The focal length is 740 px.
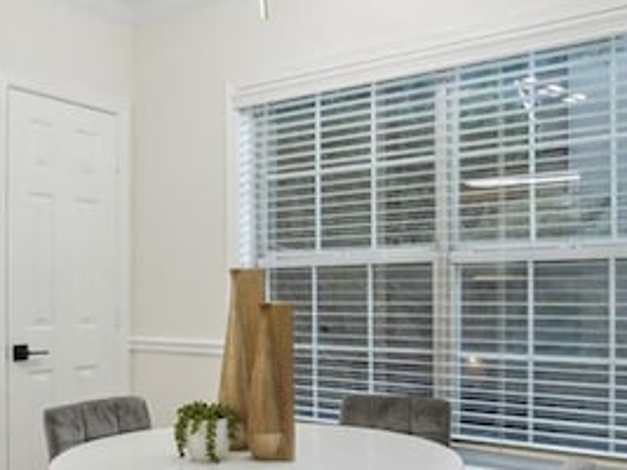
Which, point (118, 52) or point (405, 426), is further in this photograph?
point (118, 52)

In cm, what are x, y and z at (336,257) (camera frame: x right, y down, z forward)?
(10, 11, 331)

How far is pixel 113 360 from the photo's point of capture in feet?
12.1

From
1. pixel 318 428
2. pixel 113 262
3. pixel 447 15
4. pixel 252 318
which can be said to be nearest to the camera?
pixel 252 318

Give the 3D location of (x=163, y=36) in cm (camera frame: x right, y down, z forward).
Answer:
(-78, -101, 386)

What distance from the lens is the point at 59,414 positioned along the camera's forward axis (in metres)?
2.38

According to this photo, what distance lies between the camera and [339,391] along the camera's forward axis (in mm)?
3262

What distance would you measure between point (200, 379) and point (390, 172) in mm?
1359

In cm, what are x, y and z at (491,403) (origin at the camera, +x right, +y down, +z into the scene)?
(67, 64, 282)

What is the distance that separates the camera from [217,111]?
3.65 metres

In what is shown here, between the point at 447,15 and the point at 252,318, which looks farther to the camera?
the point at 447,15

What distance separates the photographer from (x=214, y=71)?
12.0 feet

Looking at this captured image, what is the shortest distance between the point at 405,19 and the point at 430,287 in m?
1.08

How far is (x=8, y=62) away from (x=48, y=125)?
12.8 inches

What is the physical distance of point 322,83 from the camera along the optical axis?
10.9 feet

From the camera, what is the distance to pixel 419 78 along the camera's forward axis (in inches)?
122

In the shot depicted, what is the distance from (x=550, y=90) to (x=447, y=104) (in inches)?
15.8

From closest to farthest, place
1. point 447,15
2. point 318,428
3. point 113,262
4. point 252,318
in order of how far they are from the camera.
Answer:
point 252,318 → point 318,428 → point 447,15 → point 113,262

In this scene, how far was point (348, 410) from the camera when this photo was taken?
284cm

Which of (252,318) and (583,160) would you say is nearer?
(252,318)

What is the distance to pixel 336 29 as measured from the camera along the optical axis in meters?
3.28

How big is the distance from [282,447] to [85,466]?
53 cm

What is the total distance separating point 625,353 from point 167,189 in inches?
89.3
